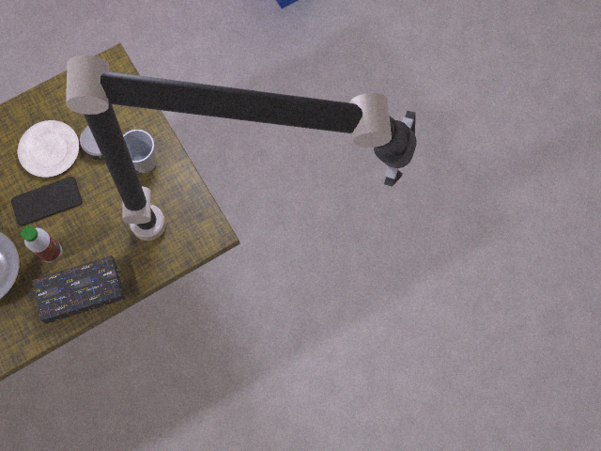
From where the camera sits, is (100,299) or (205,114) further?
(100,299)

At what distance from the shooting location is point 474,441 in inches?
95.44

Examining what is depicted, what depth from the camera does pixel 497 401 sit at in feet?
8.071

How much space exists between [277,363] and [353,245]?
0.469m

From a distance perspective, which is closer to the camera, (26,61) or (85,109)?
(85,109)

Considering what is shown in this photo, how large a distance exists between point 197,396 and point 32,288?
91.8cm

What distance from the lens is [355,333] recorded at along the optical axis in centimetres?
252.6

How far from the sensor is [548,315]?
8.339ft

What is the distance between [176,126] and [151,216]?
1.154 meters

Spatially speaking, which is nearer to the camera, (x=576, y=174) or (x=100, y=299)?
(x=100, y=299)

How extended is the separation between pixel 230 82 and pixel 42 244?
4.427ft

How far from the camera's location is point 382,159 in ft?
4.289

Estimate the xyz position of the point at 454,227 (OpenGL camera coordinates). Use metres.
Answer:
(0.524, -0.008, -2.631)

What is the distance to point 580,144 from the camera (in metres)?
2.721

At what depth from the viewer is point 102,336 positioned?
2.524 m

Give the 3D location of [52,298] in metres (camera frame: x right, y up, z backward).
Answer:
(-0.529, -0.155, -1.642)

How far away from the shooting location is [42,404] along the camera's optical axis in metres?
2.460

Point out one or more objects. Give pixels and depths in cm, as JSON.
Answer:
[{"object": "cup", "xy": [141, 149], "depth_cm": 176.8}, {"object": "plate", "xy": [48, 148], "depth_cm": 177.9}]
